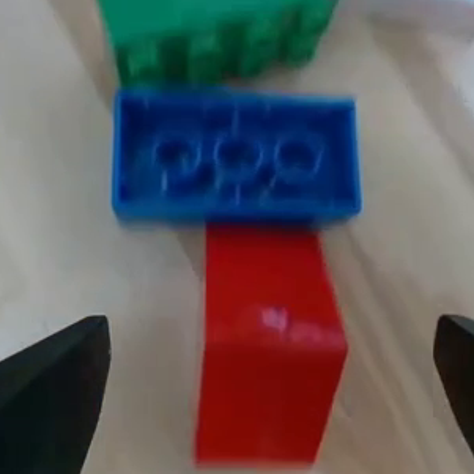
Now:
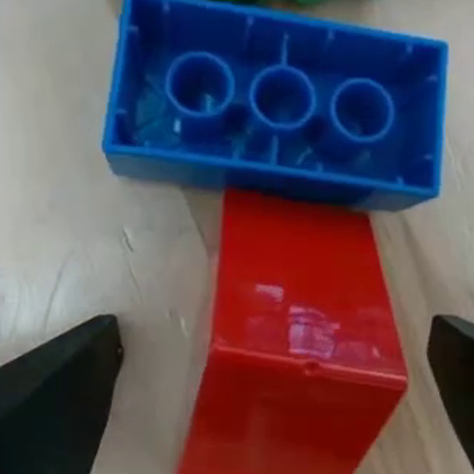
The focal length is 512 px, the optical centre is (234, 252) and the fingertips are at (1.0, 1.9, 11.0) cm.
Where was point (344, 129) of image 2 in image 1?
[285, 173]
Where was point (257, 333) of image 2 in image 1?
[237, 328]
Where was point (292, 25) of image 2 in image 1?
[235, 102]
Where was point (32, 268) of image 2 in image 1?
[60, 298]
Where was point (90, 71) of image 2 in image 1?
[90, 148]
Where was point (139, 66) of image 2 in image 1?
[130, 145]
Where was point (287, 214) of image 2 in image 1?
[252, 241]
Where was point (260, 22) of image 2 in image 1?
[212, 102]
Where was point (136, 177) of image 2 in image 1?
[137, 225]
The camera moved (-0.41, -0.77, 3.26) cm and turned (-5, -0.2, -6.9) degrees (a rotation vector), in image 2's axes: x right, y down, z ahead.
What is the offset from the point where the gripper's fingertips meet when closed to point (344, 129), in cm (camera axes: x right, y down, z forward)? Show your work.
Match in image 1: (285, 173)
Lens distortion: small
Without the rotation = (285, 173) rotated by (5, 0.2, 6.9) degrees = (300, 134)
Shift in x = 300 - 344 = -44 px
Pixels from centre = 300 - 234 = 66 px
Depth = (focal length * move right - pixels from centre * move ahead) / shift = (512 * (-0.41) - 66 * 3.26) / (-44) = (-209.92 - 215.16) / (-44) = -425.08 / (-44) = 9.7 cm
Right of the camera = (x - centre x) * depth / focal length = (344 - 234) * 9.7 / 512 = 2.1 cm
Down from the camera = (y - centre y) * depth / focal length = (129 - 252) * 9.7 / 512 = -2.3 cm
Offset = (right, down, depth) - fingertips = (2.1, -2.3, 9.7) - (1.0, 1.9, 11.0) = (1.1, -4.2, -1.3) cm
Would the fingertips close on that exact spot? no
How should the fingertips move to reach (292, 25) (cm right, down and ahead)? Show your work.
Match in image 1: (235, 102)
Lens distortion: small
Without the rotation = (235, 102) rotated by (5, 0.2, 6.9) degrees = (258, 54)
Shift in x = 258 - 292 = -34 px
Pixels from centre = 258 - 234 = 24 px
Depth = (focal length * move right - pixels from centre * move ahead) / shift = (512 * (-0.41) - 24 * 3.26) / (-34) = (-209.92 - 78.24) / (-34) = -288.16 / (-34) = 8.5 cm
Right of the camera = (x - centre x) * depth / focal length = (292 - 234) * 8.5 / 512 = 1.0 cm
Down from the camera = (y - centre y) * depth / focal length = (25 - 252) * 8.5 / 512 = -3.8 cm
Offset = (right, down, depth) - fingertips = (1.0, -3.8, 8.5) - (1.0, 1.9, 11.0) = (0.0, -5.7, -2.5) cm
Would the fingertips close on that exact spot? no
